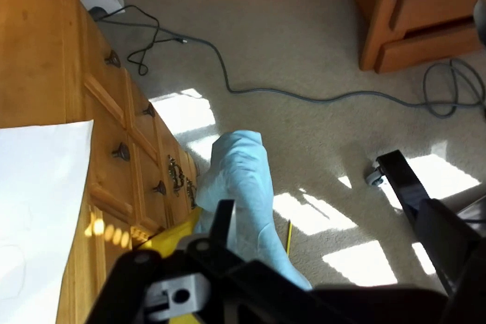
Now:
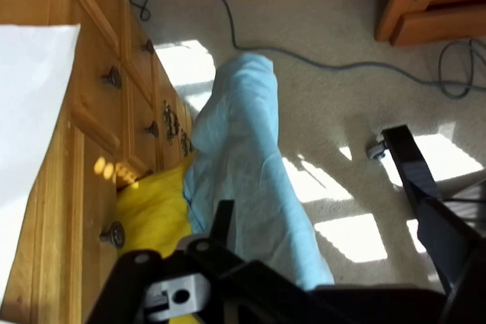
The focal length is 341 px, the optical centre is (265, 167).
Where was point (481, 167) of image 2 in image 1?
[478, 182]
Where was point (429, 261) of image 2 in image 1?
[438, 281]
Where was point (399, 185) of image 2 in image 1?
[400, 208]
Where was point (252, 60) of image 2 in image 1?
[242, 137]
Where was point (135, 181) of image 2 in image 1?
[148, 239]
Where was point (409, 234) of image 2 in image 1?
[415, 257]
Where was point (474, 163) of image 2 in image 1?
[470, 179]
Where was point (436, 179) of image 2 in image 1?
[435, 198]
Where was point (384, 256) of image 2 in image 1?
[394, 282]
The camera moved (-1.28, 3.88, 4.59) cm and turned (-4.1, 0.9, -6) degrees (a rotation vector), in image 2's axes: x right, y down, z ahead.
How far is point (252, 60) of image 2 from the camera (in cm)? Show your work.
Match in image 1: (242, 137)
Lens distortion: small
With the camera's turn undone = (242, 137) rotated by (4.1, -0.9, 6) degrees = (241, 110)
Shift in y = 110 - 60 = 50 px
Pixels from centre = 110 - 167 = -57 px
Depth = (focal length * move down - pixels from centre * move ahead) / shift = (341 * 3.88 - (-57) * 4.59) / 50 = (1323.08 - (-261.63)) / 50 = 1584.71 / 50 = 31.7 cm
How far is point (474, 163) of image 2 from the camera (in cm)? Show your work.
Match in image 1: (470, 179)
Lens distortion: small
With the camera's turn undone = (470, 179) rotated by (4.1, -0.9, 6) degrees = (461, 175)
Shift in x = 461 - 474 = -13 px
Pixels from centre = 461 - 265 = 196 px
Depth = (focal length * move right - pixels from centre * move ahead) / shift = (341 * (-1.28) - 196 * 4.59) / (-13) = (-436.48 - 899.64) / (-13) = -1336.12 / (-13) = 102.8 cm
